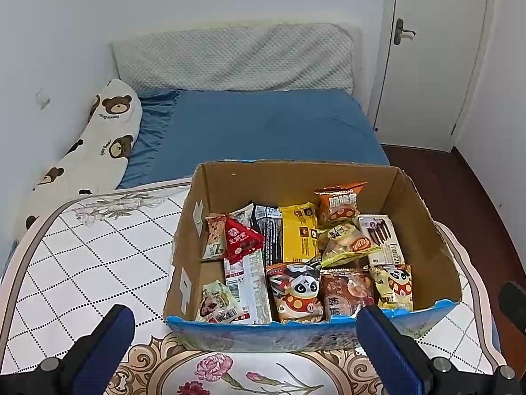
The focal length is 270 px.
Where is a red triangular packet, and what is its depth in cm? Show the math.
Pixel: (241, 239)
Opposite edges: (225, 240), (263, 241)
Apparent size = √((263 − 225)² + (241 − 240)²) = 38 px
Real size ≈ 5.1 cm
Distance = focal length × real size ÷ apparent size = 270 × 5.1 ÷ 38 = 36.2 cm
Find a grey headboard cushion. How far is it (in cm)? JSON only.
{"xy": [233, 59], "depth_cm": 137.0}
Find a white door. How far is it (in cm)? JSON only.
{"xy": [436, 33], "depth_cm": 106.6}
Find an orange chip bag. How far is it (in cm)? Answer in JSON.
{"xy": [339, 201], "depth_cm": 38.4}
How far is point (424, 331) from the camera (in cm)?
28.4
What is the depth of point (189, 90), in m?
1.50
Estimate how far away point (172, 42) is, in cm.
128.8
